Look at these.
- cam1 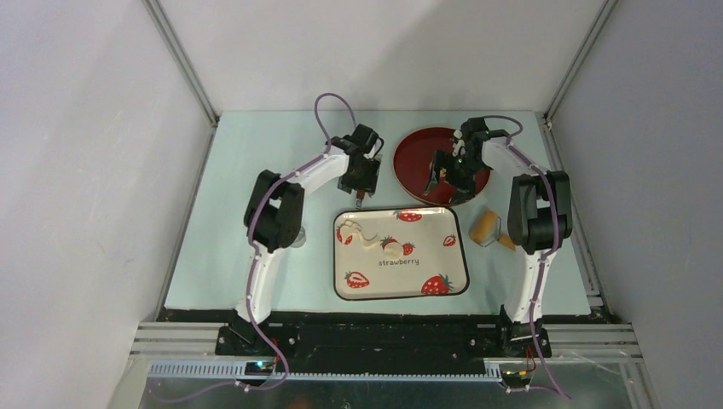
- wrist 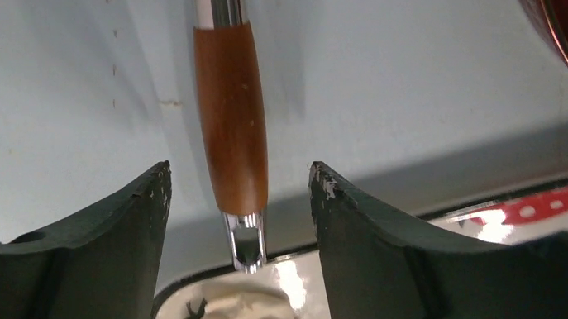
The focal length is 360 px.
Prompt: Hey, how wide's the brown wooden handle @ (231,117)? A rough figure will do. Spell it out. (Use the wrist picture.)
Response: Twenty-three millimetres

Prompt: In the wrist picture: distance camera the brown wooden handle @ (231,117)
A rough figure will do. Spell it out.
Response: One hundred twenty-nine millimetres

